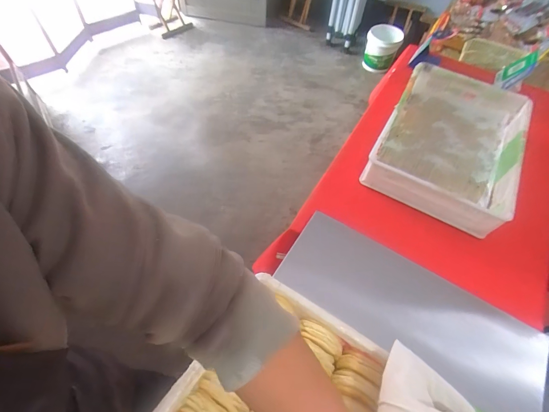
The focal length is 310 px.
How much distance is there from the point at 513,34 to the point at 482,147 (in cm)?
76.2

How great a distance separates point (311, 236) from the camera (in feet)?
3.043

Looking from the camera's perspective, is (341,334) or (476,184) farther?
(476,184)

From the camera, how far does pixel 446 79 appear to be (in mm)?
1172

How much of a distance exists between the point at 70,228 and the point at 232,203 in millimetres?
1663

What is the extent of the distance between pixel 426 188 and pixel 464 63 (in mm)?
914

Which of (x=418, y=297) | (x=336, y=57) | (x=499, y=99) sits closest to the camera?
(x=418, y=297)

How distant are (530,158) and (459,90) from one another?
59.2 cm

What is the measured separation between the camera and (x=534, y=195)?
133.5 centimetres

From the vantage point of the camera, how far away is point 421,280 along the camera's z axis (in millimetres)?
845

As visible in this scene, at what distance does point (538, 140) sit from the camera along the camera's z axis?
1.419 meters

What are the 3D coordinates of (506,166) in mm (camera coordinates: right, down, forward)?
(749, -129, 1000)

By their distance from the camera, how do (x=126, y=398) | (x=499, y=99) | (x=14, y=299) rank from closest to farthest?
1. (x=14, y=299)
2. (x=126, y=398)
3. (x=499, y=99)

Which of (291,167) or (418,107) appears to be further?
(291,167)

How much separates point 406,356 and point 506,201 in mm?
648

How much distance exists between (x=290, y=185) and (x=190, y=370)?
1.488 meters

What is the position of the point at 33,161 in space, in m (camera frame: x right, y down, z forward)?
(-0.156, -0.029, 0.201)

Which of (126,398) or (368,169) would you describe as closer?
(126,398)

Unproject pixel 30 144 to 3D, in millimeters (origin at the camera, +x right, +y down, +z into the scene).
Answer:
(-159, -40, 202)

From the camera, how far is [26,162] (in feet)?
0.650

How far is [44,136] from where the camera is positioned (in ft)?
0.698

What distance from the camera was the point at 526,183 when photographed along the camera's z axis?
141.6cm

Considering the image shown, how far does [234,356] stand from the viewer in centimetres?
28.1
